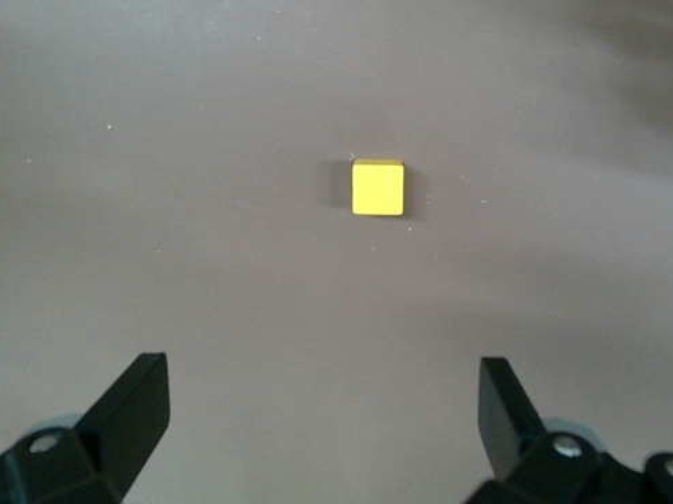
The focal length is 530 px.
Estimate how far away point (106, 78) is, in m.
0.567
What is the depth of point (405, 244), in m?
0.579
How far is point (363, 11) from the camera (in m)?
0.542
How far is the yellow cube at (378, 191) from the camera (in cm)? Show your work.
Physical span: about 5.3 cm
Edges: (378, 160), (378, 214)
Span in the image = 214 - 160 = 54 px
Distance = focal length * physical span / span in the image = 530 * 5.3 / 54 = 52.0 cm
